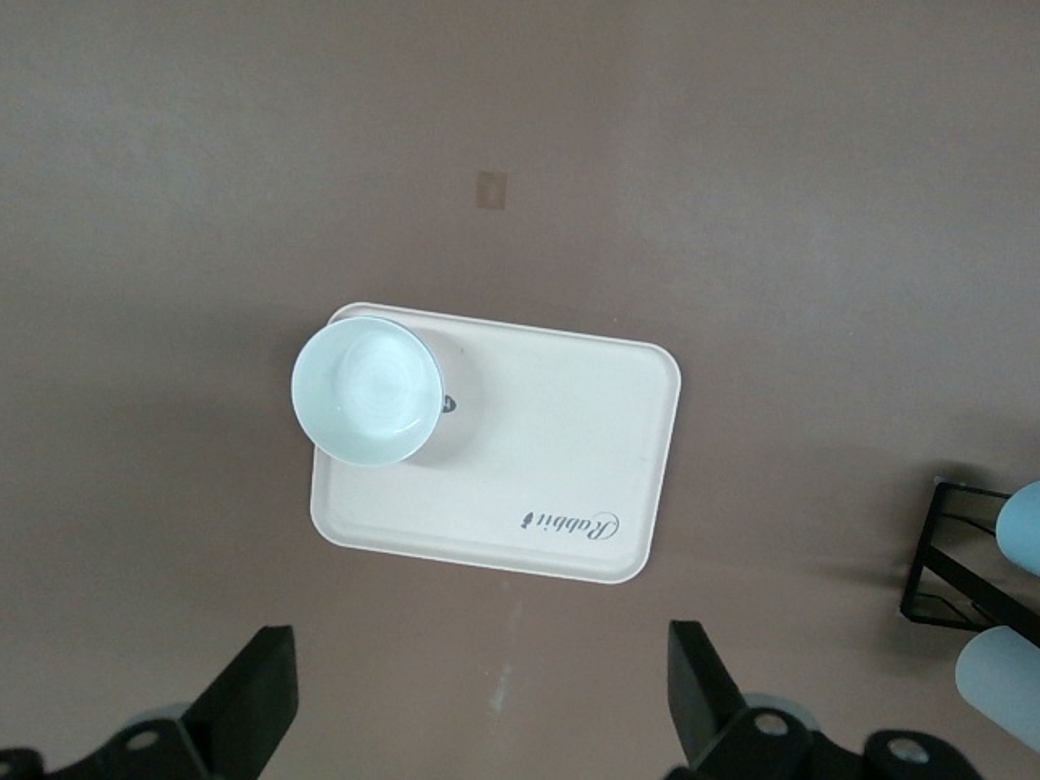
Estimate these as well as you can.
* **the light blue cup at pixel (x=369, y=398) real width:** 0.122 m.
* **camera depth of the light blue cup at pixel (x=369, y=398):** 0.533 m.
